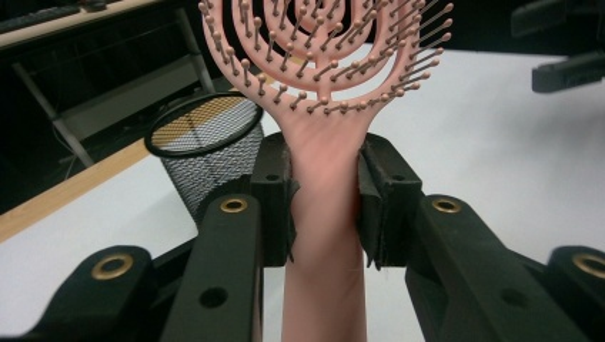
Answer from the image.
Could you figure out which of pixel (50, 200) and pixel (112, 234) is farther away?
pixel (50, 200)
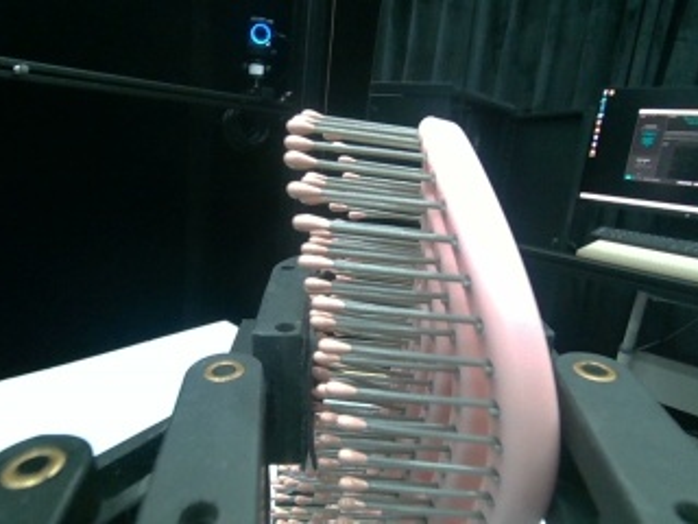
Could you figure out which of pixel (360, 108) and pixel (193, 40) is farther away?
pixel (360, 108)
